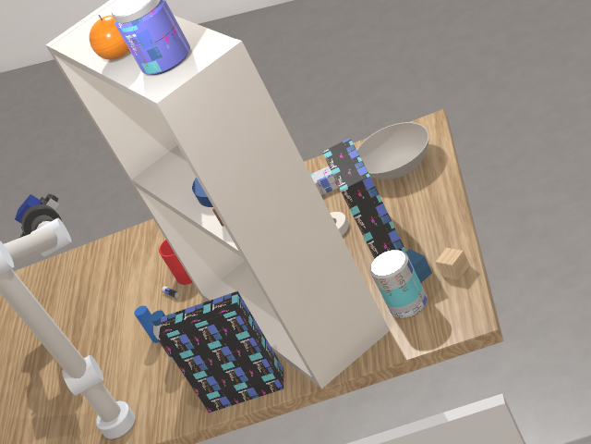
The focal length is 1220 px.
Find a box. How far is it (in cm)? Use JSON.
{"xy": [362, 198], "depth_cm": 230.3}
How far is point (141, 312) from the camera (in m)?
2.461
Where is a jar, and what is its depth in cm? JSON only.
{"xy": [150, 34], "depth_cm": 186.6}
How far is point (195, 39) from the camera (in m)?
1.959
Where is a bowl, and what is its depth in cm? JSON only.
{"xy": [394, 150], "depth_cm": 266.8}
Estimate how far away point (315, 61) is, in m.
4.987
